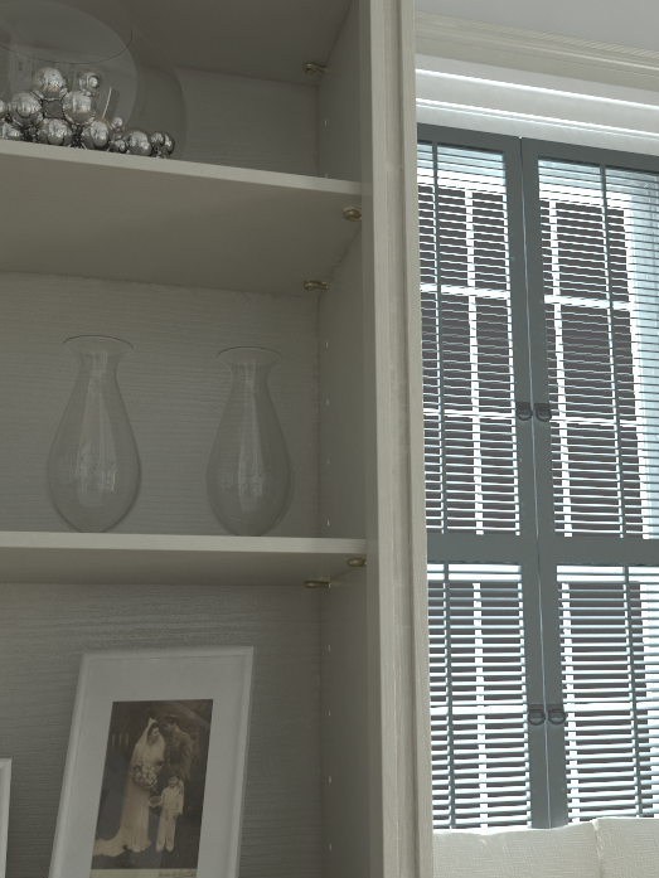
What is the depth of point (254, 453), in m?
1.298
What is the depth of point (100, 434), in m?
1.245
